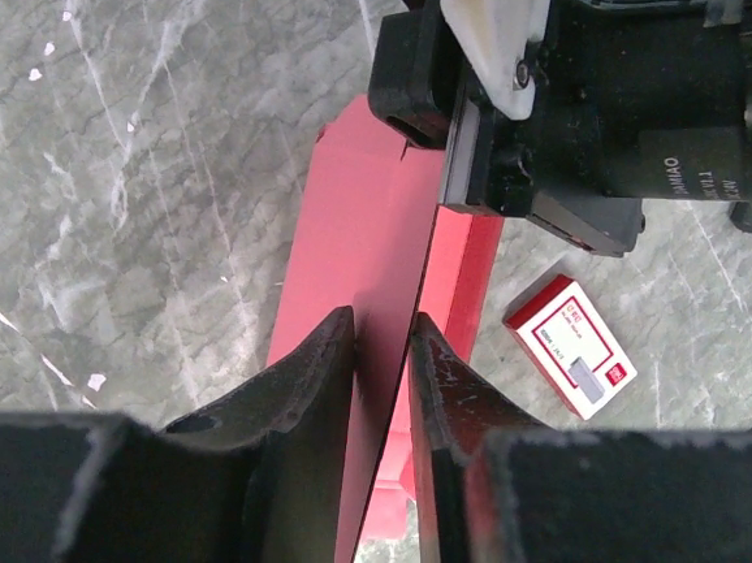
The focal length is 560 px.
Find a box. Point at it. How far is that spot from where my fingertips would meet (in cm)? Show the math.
Where the fingertips would meet: pixel (381, 320), depth ≈ 14.9 cm
Box: pixel (561, 332), depth ≈ 27.0 cm
Forward = object depth − fingertip depth = 27.0 − 14.9 = 12.1 cm
Right of the fingertips ≈ 8.1 cm
Down from the fingertips ≈ 2.0 cm
Distance = √(forward² + right² + down²) = √(12.1² + 8.1² + 2.0²) = 14.7 cm
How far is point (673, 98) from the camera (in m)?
0.106
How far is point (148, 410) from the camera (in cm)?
24.1
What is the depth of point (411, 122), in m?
0.117
